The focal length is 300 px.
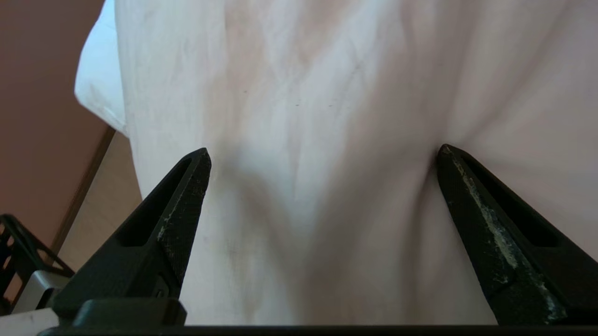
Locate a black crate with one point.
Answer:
(14,248)

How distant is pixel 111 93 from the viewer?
50.3cm

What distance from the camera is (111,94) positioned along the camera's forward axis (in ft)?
1.652

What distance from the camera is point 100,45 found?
1.765ft
